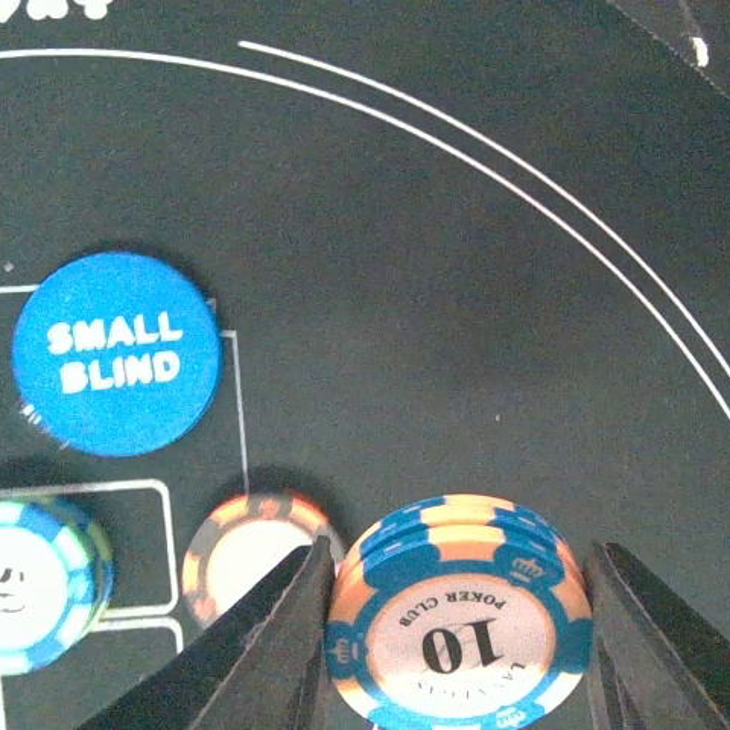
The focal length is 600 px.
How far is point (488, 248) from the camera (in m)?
0.148
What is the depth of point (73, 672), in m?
0.148
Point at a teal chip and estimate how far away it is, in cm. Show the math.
Location: (22, 584)
Edges: (37, 499), (37, 668)
Size in pixels = 668 − 499 = 169 px
Physical size ≈ 3.9 cm
Depth = focal length × physical size ÷ size in pixels = 600 × 3.9 ÷ 169 = 13.8 cm
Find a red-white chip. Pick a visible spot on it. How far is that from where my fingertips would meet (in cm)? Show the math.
Where the fingertips would meet: pixel (458, 574), depth ≈ 9.6 cm
Red-white chip: pixel (242, 545), depth ≈ 14.2 cm
Ahead = object depth − fingertip depth = 14.2 − 9.6 = 4.6 cm
Right of the fingertips ≈ -5.0 cm
Down from the fingertips ≈ 1.0 cm
Straight-line distance = √(ahead² + right² + down²) = √(4.6² + (-5.0)² + 1.0²) = 6.9 cm
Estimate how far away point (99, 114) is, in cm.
14.2
